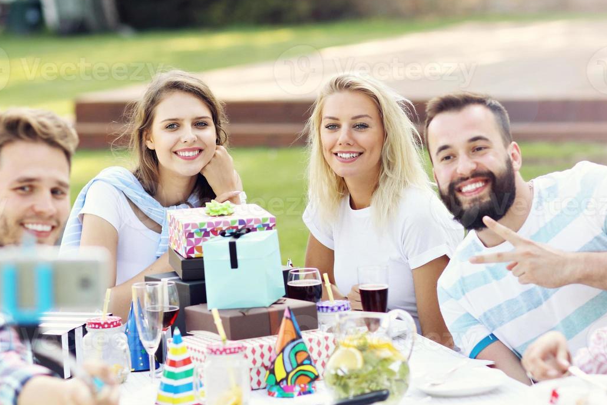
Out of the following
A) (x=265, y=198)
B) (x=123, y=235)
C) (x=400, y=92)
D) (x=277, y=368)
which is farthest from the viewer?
(x=400, y=92)

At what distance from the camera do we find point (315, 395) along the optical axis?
2.47m

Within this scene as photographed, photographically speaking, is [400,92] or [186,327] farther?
[400,92]

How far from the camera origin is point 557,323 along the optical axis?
116 inches

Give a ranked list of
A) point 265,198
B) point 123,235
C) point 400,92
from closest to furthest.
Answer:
point 123,235 < point 265,198 < point 400,92

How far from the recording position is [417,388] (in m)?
2.43

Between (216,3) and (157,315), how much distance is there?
60.0 ft

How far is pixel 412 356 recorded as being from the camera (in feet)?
9.19

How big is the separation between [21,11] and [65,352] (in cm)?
1793

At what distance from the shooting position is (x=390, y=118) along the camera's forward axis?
11.9 ft

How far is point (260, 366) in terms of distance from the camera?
8.33ft

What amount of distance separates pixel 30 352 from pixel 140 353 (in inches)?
22.4

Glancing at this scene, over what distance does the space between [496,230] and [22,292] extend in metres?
1.47

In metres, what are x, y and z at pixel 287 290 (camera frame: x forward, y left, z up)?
(2.99, 0.05, -0.28)

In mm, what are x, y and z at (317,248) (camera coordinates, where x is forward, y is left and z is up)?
(3847, -56, -188)

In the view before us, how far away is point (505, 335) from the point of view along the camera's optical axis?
3.00 metres

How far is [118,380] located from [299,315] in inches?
21.1

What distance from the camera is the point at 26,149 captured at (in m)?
2.12

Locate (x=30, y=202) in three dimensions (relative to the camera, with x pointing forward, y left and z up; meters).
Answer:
(2.09, 0.60, 0.00)

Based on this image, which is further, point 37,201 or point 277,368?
point 277,368

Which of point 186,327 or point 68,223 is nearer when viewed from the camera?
point 186,327

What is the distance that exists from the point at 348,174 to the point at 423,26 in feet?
48.8

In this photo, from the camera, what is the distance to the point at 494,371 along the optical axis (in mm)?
2560
